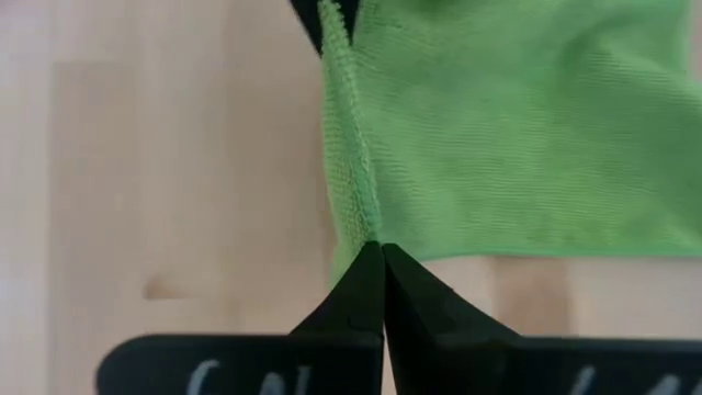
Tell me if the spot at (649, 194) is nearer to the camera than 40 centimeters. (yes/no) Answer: Yes.
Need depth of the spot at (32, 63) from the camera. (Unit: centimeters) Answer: 18.1 centimeters.
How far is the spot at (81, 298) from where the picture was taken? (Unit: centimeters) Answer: 17.7 centimeters.
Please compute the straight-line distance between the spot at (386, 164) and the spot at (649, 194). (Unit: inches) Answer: 6.0 inches.
